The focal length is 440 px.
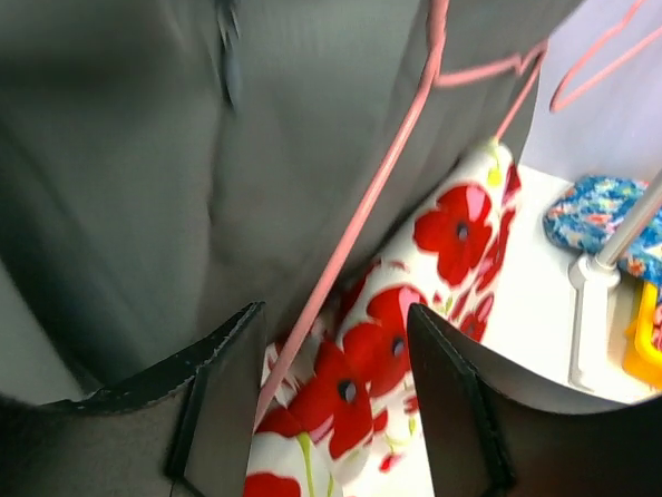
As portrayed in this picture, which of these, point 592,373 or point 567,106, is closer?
point 592,373

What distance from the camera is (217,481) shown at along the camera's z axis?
9.2 cm

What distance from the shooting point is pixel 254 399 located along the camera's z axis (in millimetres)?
130

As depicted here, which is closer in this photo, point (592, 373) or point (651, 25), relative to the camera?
point (592, 373)

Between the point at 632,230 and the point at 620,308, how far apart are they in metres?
0.112

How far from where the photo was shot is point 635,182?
2.178 ft

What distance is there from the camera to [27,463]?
0.042 m

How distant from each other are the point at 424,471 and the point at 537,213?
45.7 centimetres

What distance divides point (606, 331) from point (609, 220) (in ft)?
0.602

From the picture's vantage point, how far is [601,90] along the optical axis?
25.32 inches

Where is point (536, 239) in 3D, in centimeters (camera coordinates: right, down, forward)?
(31.1, -1.4, 65.2)

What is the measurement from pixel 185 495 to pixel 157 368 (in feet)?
0.087

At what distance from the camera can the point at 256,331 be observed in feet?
0.440

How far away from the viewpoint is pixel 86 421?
4.6cm

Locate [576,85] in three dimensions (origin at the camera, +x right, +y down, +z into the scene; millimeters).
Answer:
(373, -248, 653)

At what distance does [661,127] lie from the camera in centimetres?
63.8
